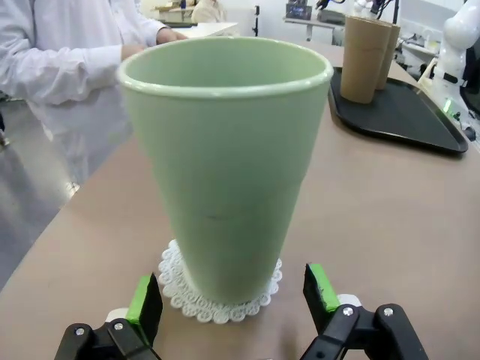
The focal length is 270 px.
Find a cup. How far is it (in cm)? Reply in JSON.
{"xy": [225, 157], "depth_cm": 8.6}
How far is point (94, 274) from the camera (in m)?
0.199
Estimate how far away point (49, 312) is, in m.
0.166
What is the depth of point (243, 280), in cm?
15.3
